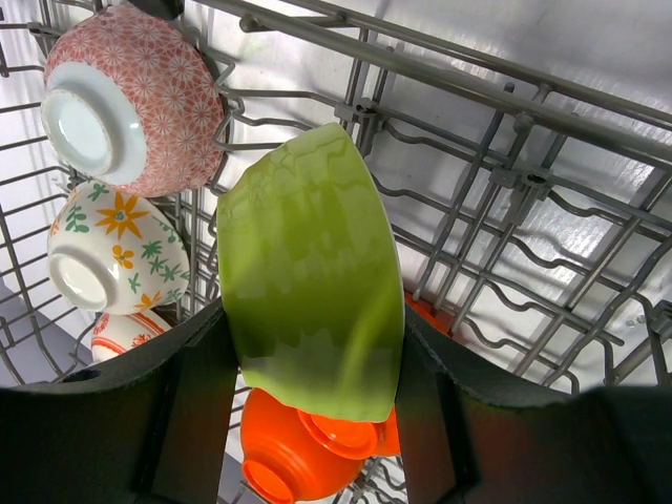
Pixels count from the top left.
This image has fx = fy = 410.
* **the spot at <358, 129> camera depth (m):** 0.217
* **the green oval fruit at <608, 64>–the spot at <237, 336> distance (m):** No green oval fruit in view
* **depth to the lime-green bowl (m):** 0.109
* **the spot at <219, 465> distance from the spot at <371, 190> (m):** 0.087
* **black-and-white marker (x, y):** Black-and-white marker not found
